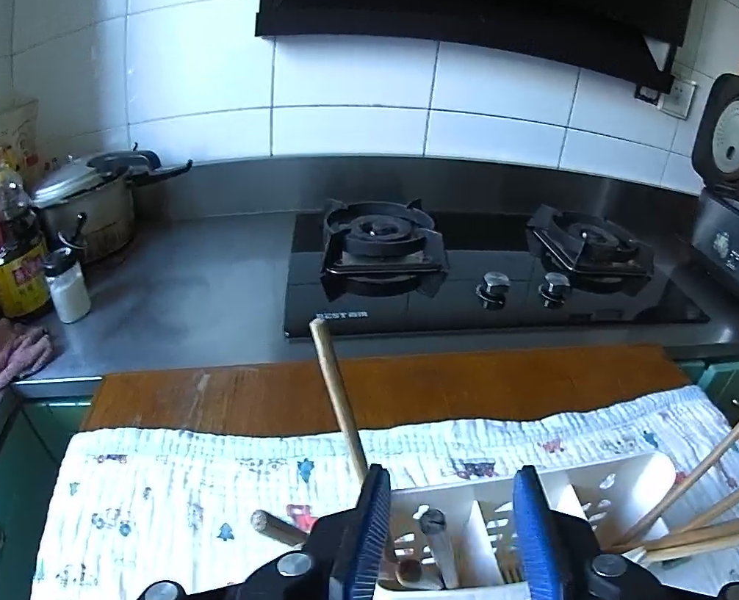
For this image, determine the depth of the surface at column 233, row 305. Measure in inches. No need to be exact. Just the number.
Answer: 26
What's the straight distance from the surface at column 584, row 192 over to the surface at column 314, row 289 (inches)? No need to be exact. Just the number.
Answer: 28
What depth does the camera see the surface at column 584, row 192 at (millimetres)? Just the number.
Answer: 1003
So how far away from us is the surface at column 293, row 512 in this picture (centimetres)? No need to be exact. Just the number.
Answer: 36
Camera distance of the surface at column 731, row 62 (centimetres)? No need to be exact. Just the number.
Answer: 81
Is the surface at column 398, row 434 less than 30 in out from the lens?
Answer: Yes.
